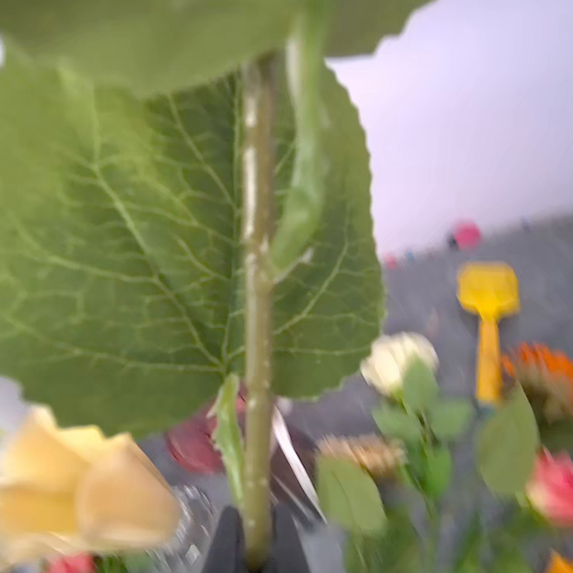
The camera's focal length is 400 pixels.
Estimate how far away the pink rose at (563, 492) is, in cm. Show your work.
Physical size ≈ 5.7 cm
Edge pixels: (555, 525), (572, 462)
Size in the image = √((572 - 555)² + (525 - 462)²) = 65 px
Depth = focal length × physical size / size in the image = 400 × 5.7 / 65 = 35.1 cm
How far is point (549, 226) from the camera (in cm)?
56.3
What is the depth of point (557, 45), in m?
0.406
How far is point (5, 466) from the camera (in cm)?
36.7
